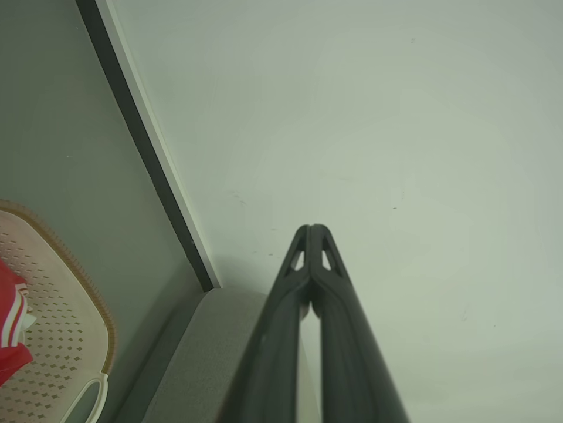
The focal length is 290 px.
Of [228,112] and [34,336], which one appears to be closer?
[34,336]

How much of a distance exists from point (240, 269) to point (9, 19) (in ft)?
1.97

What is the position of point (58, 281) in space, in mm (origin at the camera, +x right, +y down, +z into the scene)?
(-275, 86, 362)

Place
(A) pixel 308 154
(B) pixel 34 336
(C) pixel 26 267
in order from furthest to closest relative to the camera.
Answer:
(A) pixel 308 154 → (B) pixel 34 336 → (C) pixel 26 267

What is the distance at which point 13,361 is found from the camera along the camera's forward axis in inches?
13.26

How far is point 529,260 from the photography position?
545mm

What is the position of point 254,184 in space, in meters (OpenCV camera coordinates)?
(-0.055, -0.060, 0.632)

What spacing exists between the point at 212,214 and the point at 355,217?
339 millimetres

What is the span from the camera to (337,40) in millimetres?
465

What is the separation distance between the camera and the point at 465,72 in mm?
423

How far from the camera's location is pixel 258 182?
0.62 m

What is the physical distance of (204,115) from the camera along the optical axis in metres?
0.60

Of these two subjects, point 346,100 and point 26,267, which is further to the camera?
point 346,100

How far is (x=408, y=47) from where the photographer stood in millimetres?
429

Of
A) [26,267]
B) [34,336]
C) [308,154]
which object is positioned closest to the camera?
[26,267]

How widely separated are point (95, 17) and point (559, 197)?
0.89m

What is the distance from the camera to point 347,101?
0.49 meters

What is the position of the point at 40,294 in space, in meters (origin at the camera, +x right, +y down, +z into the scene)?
(-0.311, 0.108, 0.377)

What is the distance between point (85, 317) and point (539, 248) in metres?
0.82

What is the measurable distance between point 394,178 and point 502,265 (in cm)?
32.6

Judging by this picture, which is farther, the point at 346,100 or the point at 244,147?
the point at 244,147

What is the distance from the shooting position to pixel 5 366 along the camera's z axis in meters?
0.34

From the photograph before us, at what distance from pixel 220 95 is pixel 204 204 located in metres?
0.25
